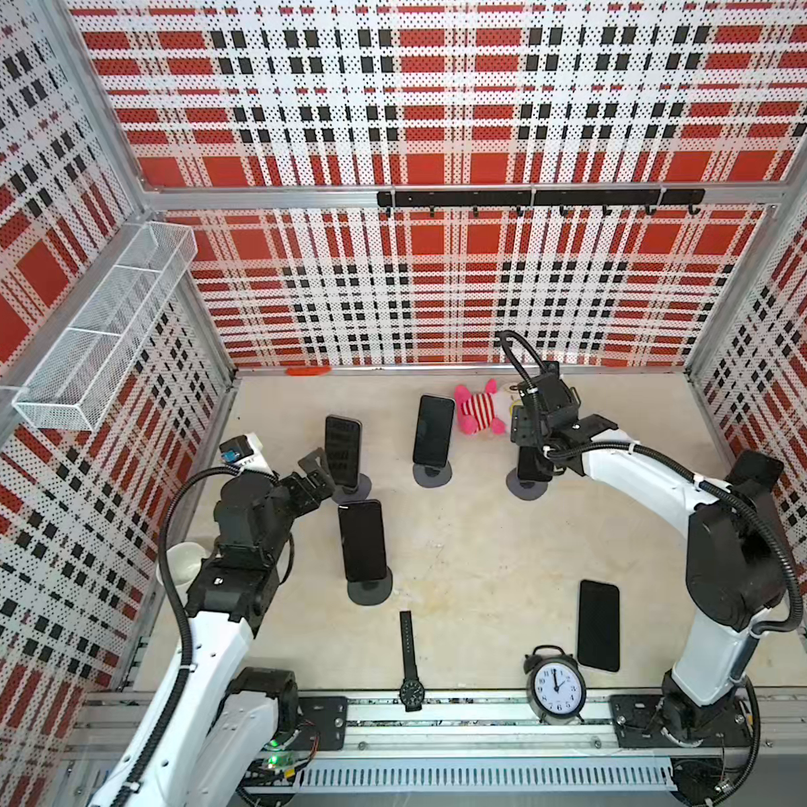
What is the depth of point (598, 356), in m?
1.26
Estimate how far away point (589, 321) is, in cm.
119.5
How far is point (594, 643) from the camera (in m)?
0.82
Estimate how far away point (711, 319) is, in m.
1.16
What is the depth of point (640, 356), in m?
1.25
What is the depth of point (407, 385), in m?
1.20
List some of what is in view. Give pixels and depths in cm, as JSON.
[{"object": "black phone", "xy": [598, 646], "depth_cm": 81.4}, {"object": "black phone", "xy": [343, 435], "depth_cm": 92.4}, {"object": "grey phone stand", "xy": [426, 475], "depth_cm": 103.8}, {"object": "black phone", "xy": [435, 419], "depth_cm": 94.6}, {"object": "grey phone stand", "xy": [362, 493], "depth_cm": 101.3}, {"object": "grey phone stand", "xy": [361, 591], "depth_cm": 88.3}]
